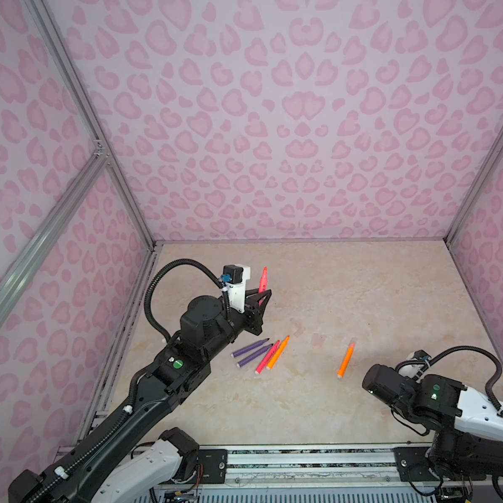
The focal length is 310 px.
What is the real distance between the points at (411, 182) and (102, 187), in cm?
100.6
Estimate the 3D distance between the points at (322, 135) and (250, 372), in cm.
73.6
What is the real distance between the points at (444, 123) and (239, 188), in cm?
66.5
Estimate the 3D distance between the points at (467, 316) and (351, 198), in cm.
55.1
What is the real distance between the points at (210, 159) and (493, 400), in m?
0.949
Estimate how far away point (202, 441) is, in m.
0.800
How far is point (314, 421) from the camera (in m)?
0.818
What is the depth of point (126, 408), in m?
0.455
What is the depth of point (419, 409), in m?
0.557
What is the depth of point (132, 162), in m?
1.003
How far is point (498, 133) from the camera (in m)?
0.940
